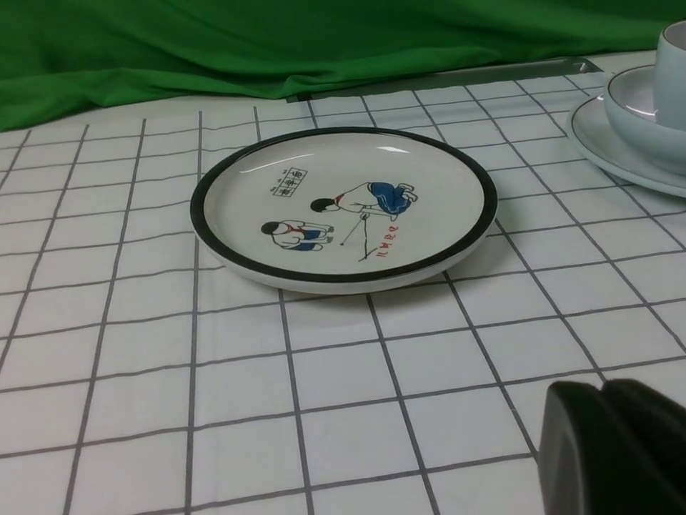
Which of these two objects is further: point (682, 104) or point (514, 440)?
point (682, 104)

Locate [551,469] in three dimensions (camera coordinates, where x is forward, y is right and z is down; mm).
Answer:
(110, 35, 36)

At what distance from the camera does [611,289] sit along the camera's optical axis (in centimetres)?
35.6

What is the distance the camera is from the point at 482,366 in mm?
313

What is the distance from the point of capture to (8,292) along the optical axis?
0.377m

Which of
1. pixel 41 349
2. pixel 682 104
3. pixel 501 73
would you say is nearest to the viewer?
pixel 41 349

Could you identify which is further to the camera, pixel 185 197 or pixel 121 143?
pixel 121 143

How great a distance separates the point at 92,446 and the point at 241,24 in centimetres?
41.1

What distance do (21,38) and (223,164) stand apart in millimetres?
259

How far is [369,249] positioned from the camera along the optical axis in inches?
15.22

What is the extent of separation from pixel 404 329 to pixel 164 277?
14.7 cm

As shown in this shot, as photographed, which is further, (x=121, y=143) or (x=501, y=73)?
(x=501, y=73)

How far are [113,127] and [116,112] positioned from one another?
1.31 inches

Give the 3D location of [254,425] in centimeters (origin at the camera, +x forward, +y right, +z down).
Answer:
(28.9, -4.0, 7.5)

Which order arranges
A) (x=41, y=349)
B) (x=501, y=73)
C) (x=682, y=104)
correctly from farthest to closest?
(x=501, y=73), (x=682, y=104), (x=41, y=349)

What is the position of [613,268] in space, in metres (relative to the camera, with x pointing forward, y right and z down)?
(0.372, 0.155, 0.006)

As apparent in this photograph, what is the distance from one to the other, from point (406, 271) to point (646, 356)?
0.124 m

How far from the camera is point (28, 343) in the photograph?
340mm

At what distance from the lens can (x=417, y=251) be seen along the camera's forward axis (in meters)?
0.380

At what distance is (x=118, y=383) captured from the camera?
314 millimetres

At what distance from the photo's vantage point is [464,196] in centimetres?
41.2

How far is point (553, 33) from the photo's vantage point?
2.048 feet

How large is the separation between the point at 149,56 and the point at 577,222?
1.303ft
